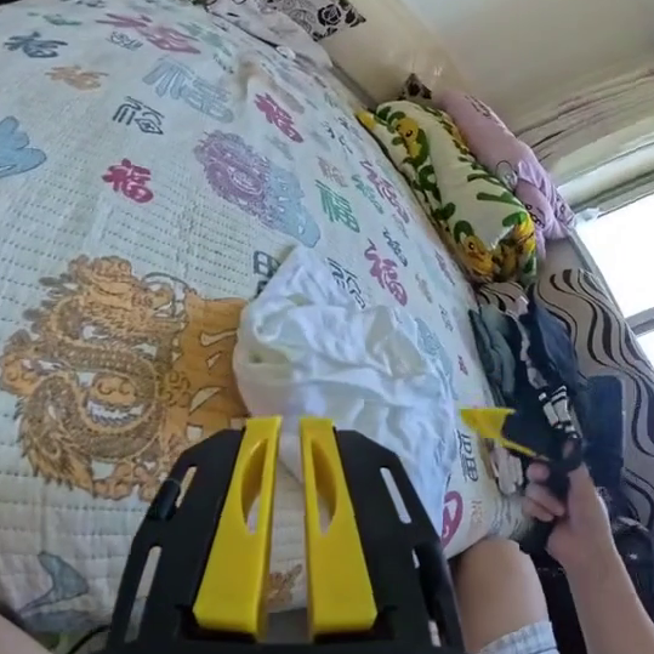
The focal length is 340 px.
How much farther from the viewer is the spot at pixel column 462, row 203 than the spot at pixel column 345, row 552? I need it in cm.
~137.5 cm
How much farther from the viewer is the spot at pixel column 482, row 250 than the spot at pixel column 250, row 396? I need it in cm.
~119.0 cm
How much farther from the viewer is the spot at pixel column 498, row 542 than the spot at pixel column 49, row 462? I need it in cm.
~42.2 cm
